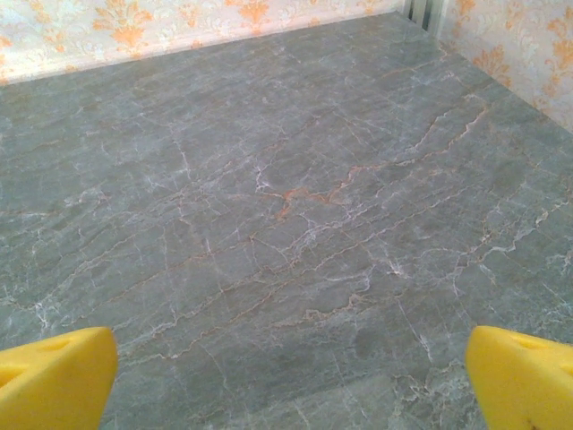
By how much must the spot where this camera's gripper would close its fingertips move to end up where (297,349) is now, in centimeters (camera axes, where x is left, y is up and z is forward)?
(-0.3, -2.8, 6.7)

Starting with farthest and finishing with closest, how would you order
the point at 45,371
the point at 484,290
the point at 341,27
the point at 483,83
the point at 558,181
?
the point at 341,27, the point at 483,83, the point at 558,181, the point at 484,290, the point at 45,371

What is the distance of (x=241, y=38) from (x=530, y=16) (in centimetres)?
29.1

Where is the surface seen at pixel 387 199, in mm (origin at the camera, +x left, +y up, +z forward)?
(-61, 8, 219)

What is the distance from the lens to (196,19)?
15.33 inches

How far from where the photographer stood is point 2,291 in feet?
0.636

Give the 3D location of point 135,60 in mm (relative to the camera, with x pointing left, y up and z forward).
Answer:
(172, 169, 387)

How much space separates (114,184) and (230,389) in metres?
0.169

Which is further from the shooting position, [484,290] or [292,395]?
[484,290]

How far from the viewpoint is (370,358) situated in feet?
0.510

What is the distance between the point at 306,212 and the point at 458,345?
0.107 m

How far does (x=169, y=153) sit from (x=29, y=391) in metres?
0.222

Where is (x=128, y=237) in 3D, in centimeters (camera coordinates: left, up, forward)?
(9.9, -1.6, 21.3)

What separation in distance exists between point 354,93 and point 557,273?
20.3 centimetres

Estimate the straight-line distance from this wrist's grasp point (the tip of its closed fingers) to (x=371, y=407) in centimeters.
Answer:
7.4

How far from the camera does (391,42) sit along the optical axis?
1.209ft

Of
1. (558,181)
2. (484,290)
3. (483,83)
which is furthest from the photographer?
(483,83)

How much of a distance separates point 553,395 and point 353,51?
357 millimetres

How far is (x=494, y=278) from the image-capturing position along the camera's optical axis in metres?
0.177

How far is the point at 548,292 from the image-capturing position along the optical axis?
170 millimetres

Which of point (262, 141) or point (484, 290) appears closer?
point (484, 290)

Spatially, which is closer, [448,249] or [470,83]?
[448,249]

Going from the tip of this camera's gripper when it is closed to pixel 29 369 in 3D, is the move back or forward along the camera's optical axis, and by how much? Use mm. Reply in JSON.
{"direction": "back", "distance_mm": 25}

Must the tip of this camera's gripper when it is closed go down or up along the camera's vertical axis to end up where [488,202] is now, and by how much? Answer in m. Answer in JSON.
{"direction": "up", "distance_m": 0.041}

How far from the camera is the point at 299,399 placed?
146 millimetres

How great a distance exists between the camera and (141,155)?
0.268m

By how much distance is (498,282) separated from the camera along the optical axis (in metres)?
0.175
